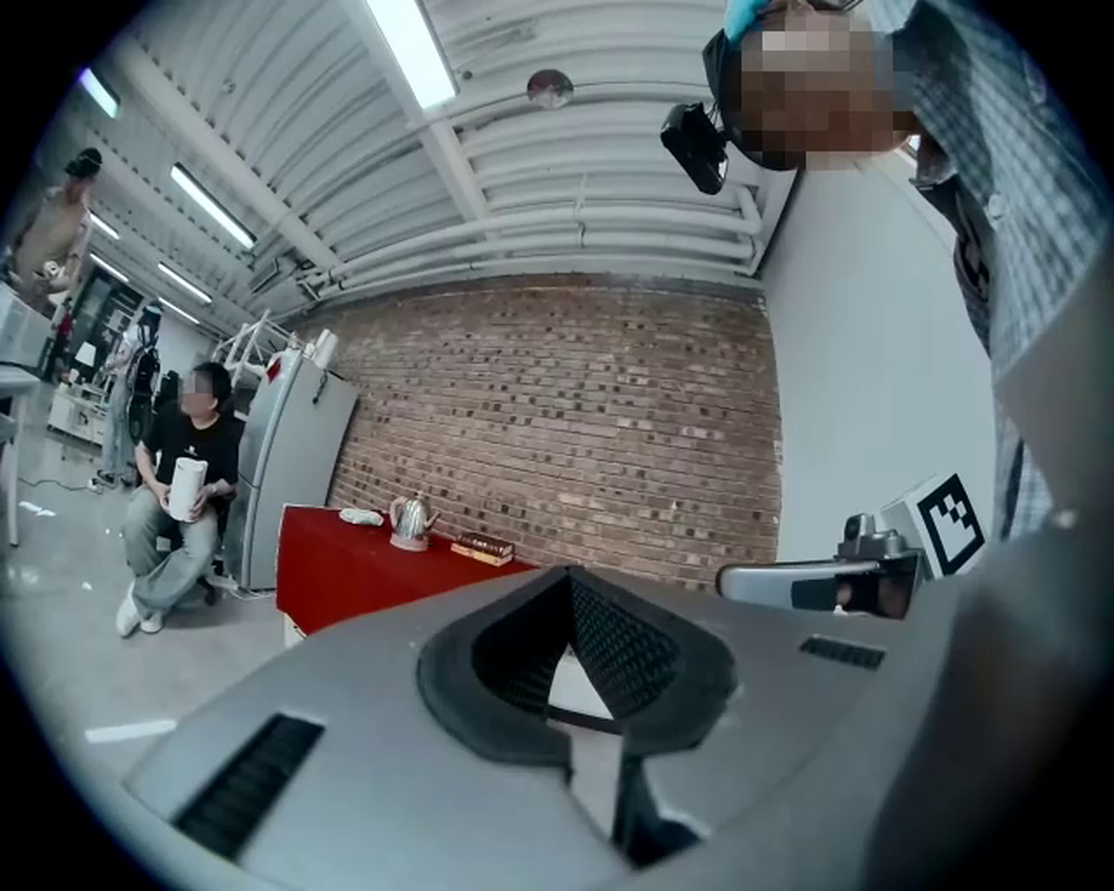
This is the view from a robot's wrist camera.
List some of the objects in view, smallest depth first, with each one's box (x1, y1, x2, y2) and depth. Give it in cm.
- silver teapot: [390, 494, 440, 552], 95.4 cm
- book: [456, 533, 513, 555], 106.5 cm

